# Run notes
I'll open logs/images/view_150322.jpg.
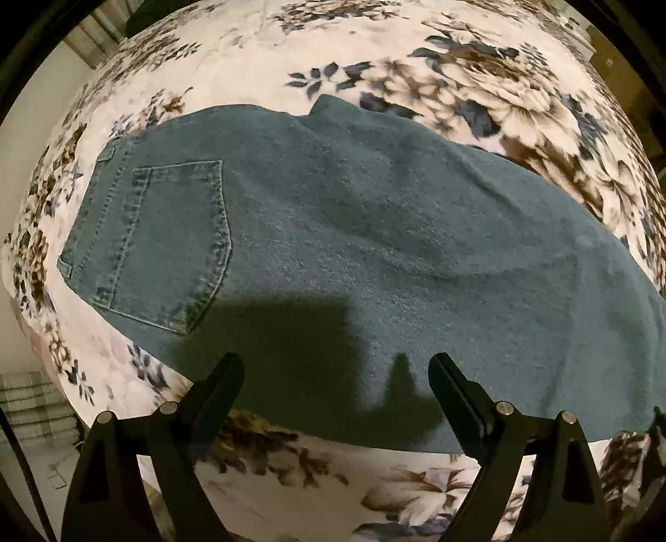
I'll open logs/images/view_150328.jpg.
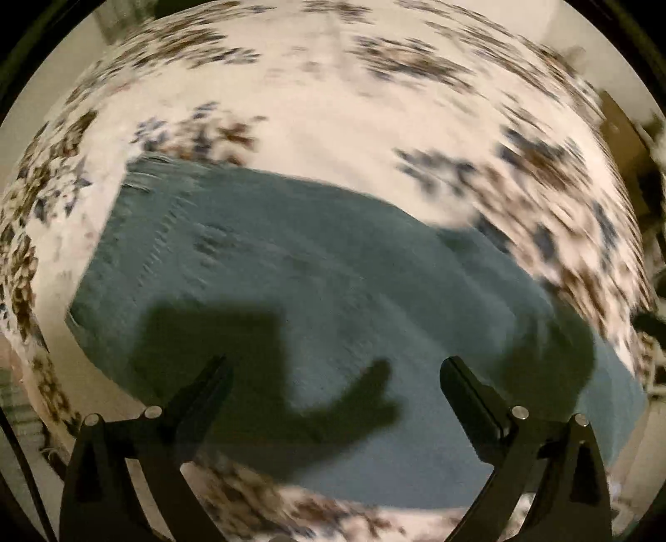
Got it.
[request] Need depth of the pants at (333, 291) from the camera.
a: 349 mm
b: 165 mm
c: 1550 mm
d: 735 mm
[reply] b
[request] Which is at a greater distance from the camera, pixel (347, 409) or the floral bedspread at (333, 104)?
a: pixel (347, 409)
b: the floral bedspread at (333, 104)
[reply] b
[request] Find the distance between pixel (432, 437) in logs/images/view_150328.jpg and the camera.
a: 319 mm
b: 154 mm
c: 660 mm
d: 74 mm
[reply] b
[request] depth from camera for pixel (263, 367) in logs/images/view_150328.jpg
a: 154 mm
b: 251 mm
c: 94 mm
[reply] a
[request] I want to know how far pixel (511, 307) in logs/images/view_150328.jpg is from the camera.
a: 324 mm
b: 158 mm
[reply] b
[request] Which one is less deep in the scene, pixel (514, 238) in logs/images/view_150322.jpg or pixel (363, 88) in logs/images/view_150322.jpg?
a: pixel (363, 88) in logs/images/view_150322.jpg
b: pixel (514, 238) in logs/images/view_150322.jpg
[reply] b
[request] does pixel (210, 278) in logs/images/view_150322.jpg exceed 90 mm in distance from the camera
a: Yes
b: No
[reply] a
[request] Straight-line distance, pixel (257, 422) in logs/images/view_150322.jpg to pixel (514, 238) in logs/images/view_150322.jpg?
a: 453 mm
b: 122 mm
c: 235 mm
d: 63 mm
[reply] c
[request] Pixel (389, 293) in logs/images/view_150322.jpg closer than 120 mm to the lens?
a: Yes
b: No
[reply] b
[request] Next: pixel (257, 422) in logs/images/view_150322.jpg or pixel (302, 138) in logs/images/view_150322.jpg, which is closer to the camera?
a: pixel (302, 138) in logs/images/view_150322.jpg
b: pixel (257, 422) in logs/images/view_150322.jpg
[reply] a
